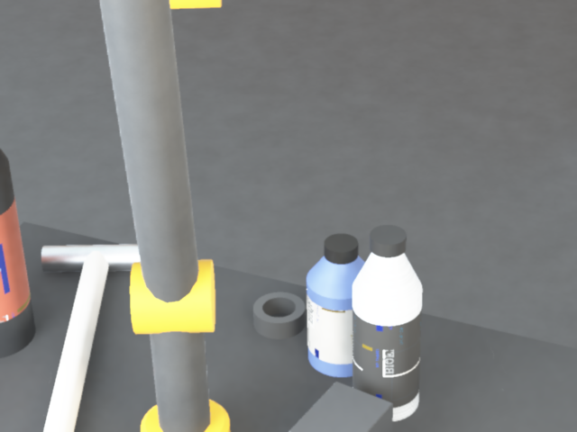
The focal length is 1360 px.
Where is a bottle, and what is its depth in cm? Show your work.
Location: (388, 323)
Endpoints: (352, 323), (420, 323)
Apparent size = 420 - 352 = 68 px
Physical size ≈ 5.7 cm
Distance = focal length × physical size / apparent size = 1360 × 5.7 / 68 = 114.0 cm
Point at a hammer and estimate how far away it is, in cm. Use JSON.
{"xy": [80, 319], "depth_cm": 127.8}
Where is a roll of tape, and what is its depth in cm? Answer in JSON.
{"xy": [279, 324], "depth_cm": 127.6}
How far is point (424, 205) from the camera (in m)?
2.735
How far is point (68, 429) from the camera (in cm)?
115.5
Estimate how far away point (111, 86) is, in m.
3.212
